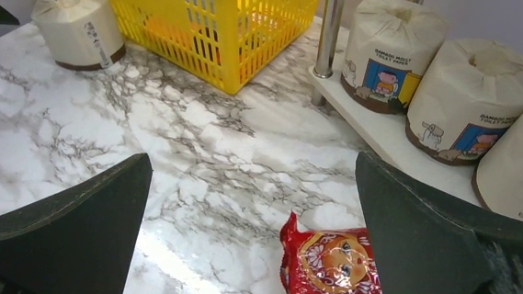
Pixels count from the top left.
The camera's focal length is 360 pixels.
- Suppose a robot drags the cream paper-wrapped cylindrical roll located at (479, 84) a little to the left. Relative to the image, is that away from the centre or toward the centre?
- Toward the centre.
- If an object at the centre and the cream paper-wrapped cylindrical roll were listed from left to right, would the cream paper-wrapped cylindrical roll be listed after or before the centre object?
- After.
